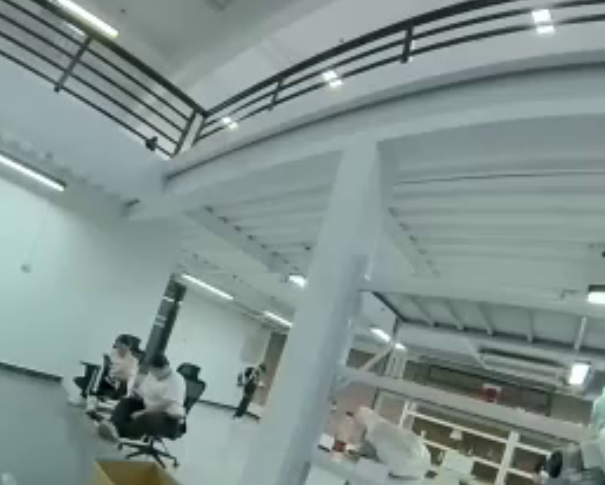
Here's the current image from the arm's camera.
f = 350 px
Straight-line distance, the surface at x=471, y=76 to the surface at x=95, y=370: 4.1 m.
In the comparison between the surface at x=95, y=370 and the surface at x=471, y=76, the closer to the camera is the surface at x=471, y=76.
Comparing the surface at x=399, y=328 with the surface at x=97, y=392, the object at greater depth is the surface at x=97, y=392.
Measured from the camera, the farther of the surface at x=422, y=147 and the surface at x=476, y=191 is the surface at x=476, y=191.
